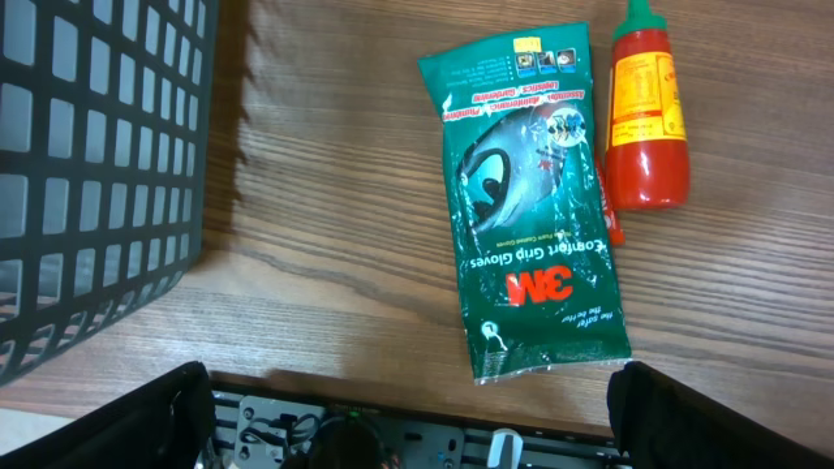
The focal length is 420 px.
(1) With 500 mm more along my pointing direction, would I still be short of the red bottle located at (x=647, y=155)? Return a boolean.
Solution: false
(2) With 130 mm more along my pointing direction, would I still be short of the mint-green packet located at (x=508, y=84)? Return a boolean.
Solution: true
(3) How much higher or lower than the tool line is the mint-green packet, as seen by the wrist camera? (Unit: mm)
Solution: up: 32
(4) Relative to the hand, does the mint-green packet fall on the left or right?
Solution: right
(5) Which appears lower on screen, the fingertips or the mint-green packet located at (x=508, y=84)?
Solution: the fingertips
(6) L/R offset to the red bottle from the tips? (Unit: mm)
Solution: right: 176
